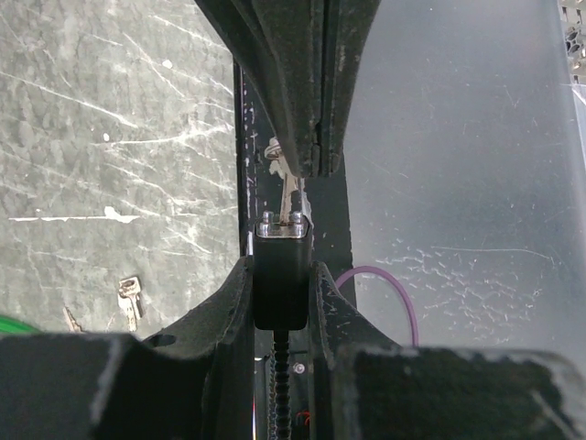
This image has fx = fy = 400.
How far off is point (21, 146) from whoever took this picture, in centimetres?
Around 39.5 cm.
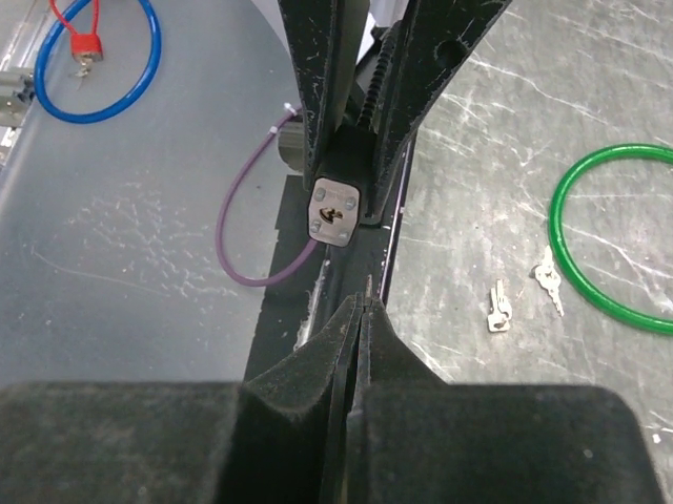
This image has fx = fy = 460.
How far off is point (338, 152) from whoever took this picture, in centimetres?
Around 15.6 cm.
